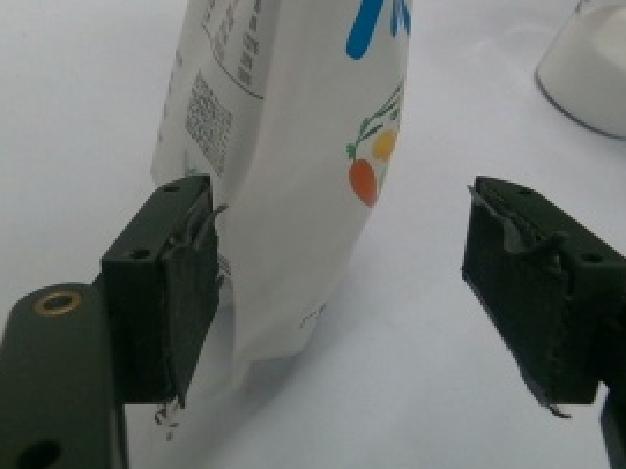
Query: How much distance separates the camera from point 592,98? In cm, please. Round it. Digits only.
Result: 28
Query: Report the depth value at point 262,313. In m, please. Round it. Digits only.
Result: 0.13
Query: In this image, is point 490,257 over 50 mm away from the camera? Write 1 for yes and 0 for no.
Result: 1
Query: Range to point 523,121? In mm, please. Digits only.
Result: 278
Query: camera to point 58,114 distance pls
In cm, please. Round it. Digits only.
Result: 20
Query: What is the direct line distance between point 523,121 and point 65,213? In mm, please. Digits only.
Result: 235
